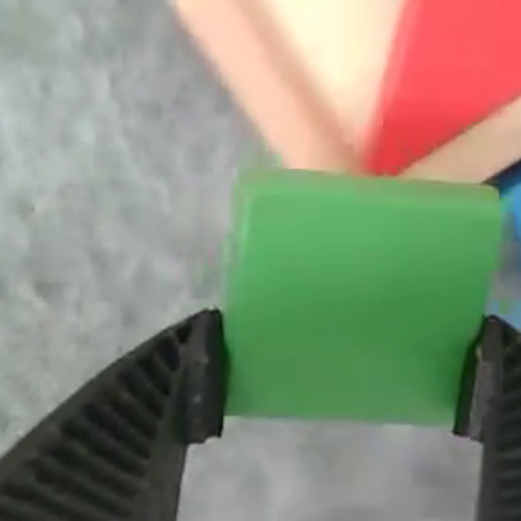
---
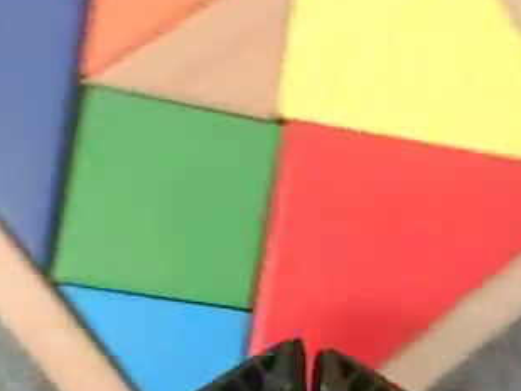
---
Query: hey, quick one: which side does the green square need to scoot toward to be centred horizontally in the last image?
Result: Right
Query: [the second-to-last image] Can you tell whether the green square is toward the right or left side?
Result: Right
